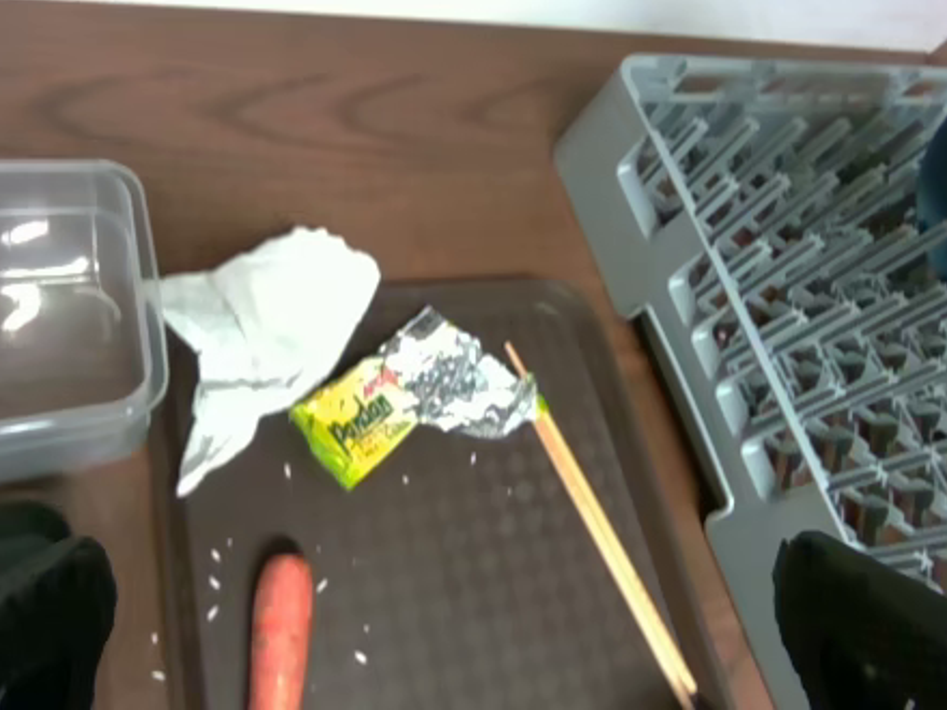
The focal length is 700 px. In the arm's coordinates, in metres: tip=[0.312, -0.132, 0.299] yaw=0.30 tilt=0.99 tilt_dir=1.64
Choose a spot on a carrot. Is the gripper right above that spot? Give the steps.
Carrot: pixel (280, 631)
Going straight down, the gripper lands at: (236, 663)
Gap right in the picture ≈ 0.017 m
Gap up in the picture ≈ 0.014 m
Picture right, in the arm's axes = (cos(yaw), sin(yaw)) = (cos(0.30), sin(0.30)) = (0.955, 0.296)
Picture up, in the arm's axes = (-sin(yaw), cos(yaw)) = (-0.296, 0.955)
Move = gap right · picture right + gap up · picture up = 0.017 · (0.955, 0.296) + 0.014 · (-0.296, 0.955) = (0.012, 0.018) m
Goal = tip + move = (0.312, -0.132) + (0.012, 0.018) = (0.324, -0.114) m
Distance to move = √(0.012² + 0.018²) = 0.022 m
Lined up (within 0.02 m)? 0.022 ≥ 0.02, so no
